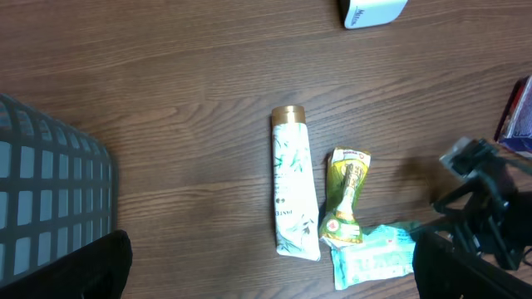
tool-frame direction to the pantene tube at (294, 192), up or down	down
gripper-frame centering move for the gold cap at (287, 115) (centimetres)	right: 2.8, down: 4.9
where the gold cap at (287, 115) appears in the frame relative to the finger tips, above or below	above
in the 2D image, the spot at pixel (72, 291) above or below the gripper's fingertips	below
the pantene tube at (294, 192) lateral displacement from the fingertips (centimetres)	right: 3.7
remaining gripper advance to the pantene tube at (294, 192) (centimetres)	22.8
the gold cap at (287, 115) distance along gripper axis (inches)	11.4
